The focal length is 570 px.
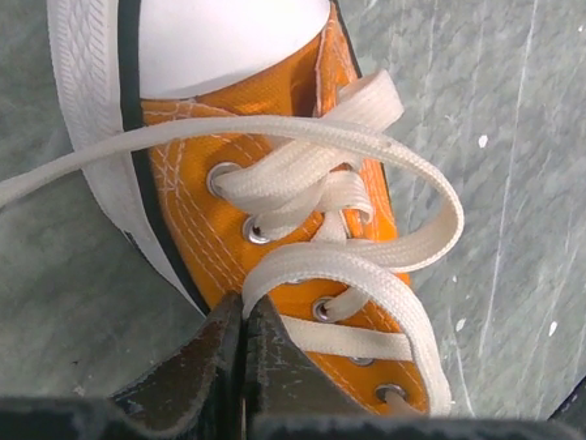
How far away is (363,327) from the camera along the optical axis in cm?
16.1

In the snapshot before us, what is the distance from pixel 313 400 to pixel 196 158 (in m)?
0.071

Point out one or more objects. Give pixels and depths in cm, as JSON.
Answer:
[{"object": "orange sneaker", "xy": [296, 149], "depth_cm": 13.1}]

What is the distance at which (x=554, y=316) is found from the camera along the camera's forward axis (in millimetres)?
364

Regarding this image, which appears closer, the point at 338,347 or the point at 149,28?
the point at 149,28

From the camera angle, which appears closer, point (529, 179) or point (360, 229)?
point (360, 229)

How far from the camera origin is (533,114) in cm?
29.7

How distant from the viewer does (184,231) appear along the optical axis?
0.141 meters

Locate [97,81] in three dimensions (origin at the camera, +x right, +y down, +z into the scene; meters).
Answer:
(-0.044, -0.031, 0.125)

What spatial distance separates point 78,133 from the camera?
136mm

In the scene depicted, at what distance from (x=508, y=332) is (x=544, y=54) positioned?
6.09 inches

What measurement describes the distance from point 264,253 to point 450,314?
0.171 meters

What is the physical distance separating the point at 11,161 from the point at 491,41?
213mm

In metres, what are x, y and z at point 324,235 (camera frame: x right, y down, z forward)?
(0.008, 0.004, 0.151)

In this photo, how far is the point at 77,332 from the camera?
0.166 m

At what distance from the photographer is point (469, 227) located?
0.283 metres

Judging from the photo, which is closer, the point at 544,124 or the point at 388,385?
the point at 388,385

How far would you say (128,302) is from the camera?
175 mm
